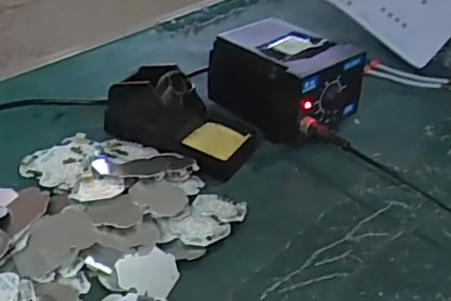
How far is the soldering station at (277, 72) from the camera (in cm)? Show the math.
Edges: (207, 79), (362, 79)
Actual span: about 17.8 cm
Apparent span = 362 - 207 = 155 px
Focal length: about 560 px
Depth = focal length * actual span / apparent span = 560 * 17.8 / 155 = 64.3 cm
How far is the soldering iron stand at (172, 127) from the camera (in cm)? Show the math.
Edges: (111, 86), (257, 147)
Actual span: about 16.6 cm
Apparent span = sqrt((257 - 111)^2 + (147 - 86)^2) = 158 px
Depth = focal length * actual span / apparent span = 560 * 16.6 / 158 = 58.8 cm
